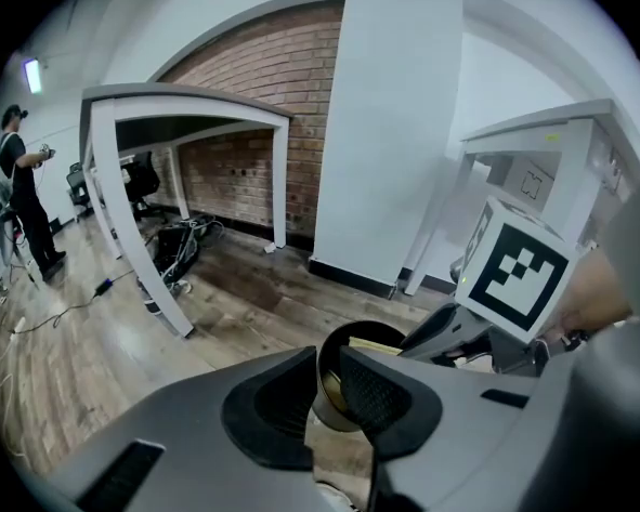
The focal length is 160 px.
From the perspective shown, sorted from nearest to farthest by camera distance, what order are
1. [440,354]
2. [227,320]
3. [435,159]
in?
[440,354], [435,159], [227,320]

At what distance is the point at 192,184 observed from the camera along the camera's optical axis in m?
1.156

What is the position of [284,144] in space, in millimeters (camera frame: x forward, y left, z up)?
(730, 180, 558)

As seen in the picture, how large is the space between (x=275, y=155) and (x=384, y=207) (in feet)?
1.948

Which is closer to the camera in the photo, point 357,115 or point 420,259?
point 357,115

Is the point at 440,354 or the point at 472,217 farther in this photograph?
the point at 472,217

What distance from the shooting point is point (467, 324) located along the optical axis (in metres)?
0.100

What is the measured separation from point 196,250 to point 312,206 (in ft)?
2.463

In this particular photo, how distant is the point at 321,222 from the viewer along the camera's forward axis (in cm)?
71.0

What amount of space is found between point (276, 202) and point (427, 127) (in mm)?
775

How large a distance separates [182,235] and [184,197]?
0.757 meters

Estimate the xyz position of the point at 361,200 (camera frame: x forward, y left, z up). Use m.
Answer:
(0.604, -0.156, 0.214)

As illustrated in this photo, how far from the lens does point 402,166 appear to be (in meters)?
0.490

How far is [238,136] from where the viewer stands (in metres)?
0.826

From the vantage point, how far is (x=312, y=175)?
81.4 cm

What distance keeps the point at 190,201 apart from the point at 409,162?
5.606 ft

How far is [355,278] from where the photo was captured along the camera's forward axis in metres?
0.764

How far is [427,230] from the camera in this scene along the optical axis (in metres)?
0.690

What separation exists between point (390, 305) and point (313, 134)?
2.982ft

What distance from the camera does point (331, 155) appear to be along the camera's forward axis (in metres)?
0.559

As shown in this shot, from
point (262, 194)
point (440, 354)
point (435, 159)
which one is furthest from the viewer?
point (262, 194)

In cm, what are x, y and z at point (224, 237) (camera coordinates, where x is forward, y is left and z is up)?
(109.8, 68.9, 13.9)

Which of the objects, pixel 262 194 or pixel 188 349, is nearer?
pixel 188 349
